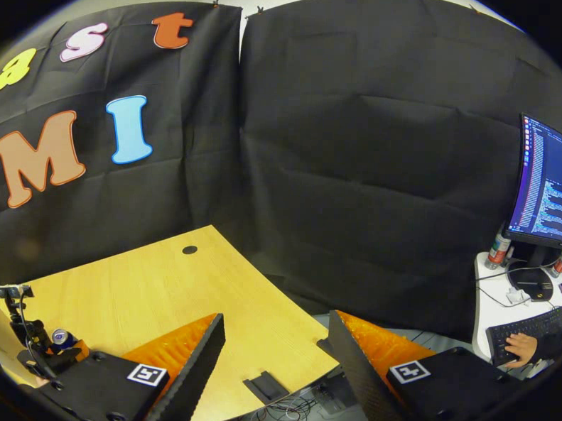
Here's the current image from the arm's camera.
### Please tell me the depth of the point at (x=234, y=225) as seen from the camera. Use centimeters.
122.4

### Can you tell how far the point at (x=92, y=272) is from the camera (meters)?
0.639

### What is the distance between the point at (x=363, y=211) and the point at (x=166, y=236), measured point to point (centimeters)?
83.7

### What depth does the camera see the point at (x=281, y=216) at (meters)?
1.096

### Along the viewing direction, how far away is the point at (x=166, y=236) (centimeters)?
96.4

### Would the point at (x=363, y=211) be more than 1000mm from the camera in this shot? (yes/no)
No.

